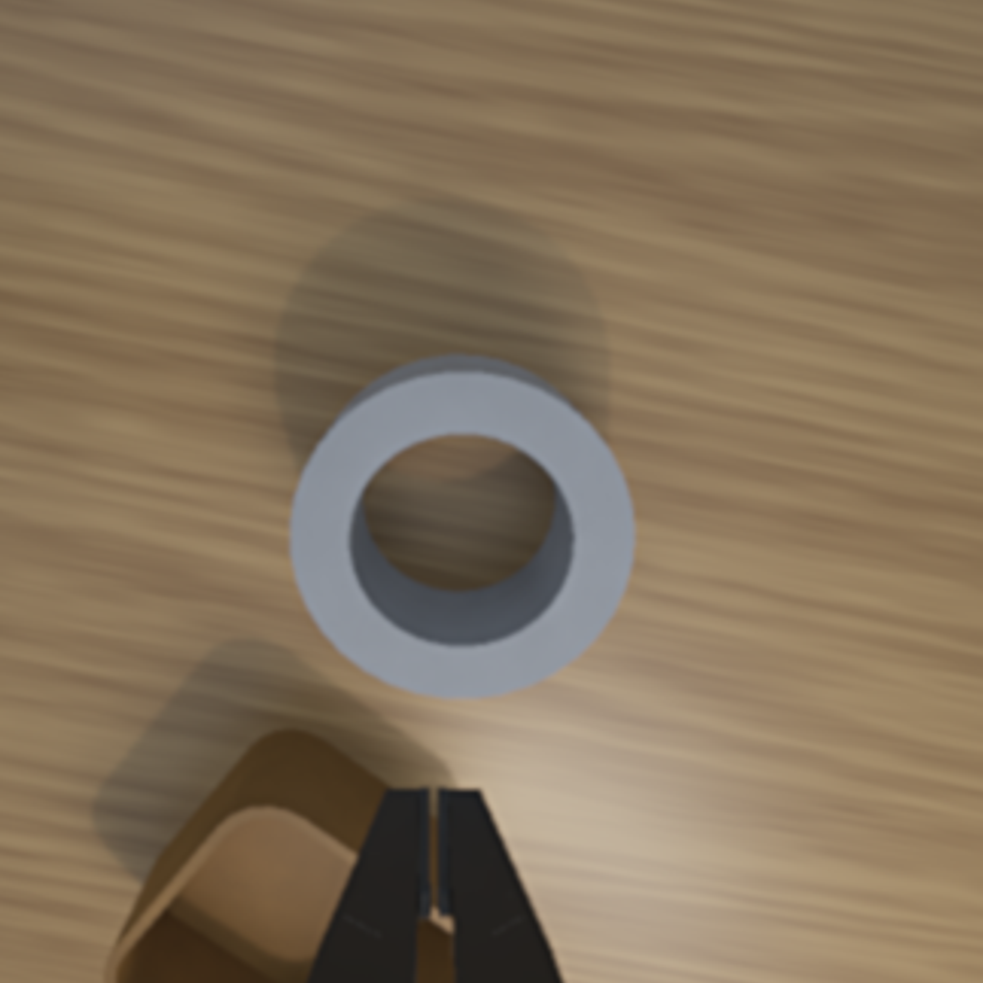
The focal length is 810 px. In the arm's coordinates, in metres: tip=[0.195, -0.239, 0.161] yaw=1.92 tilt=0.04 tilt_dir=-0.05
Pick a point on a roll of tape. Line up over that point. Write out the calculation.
Roll of tape: at (464, 622)
Going straight down, the gripper lands at: (438, 530)
Error right in the picture ≈ 0.010 m
Error up in the picture ≈ -0.026 m
Picture right, in the arm's axes = (cos(yaw), sin(yaw)) = (cos(1.92), sin(1.92)) = (-0.342, 0.940)
Picture up, in the arm's axes = (-sin(yaw), cos(yaw)) = (-0.940, -0.342)
Move = error right × picture right + error up × picture up = 0.010 × (-0.342, 0.940) + (-0.026) × (-0.940, -0.342) = (0.021, 0.018) m
Goal = tip + move = (0.195, -0.239) + (0.021, 0.018) = (0.216, -0.221) m
Distance to move = √(0.021² + 0.018²) = 0.028 m
Lined up before the move (within 0.02 m)? 0.028 ≥ 0.02, so no
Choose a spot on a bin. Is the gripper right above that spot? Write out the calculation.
Bin: at (263, 881)
Going straight down, the gripper lands at: (438, 530)
Error right in the picture ≈ -0.077 m
Error up in the picture ≈ -0.162 m
Picture right, in the arm's axes = (cos(yaw), sin(yaw)) = (cos(1.92), sin(1.92)) = (-0.342, 0.940)
Picture up, in the arm's axes = (-sin(yaw), cos(yaw)) = (-0.940, -0.342)
Move = error right × picture right + error up × picture up = -0.077 × (-0.342, 0.940) + (-0.162) × (-0.940, -0.342) = (0.179, -0.017) m
Goal = tip + move = (0.195, -0.239) + (0.179, -0.017) = (0.374, -0.256) m
Distance to move = √(0.179² + (-0.017)²) = 0.180 m
Lined up (within 0.02 m)? 0.180 ≥ 0.02, so no
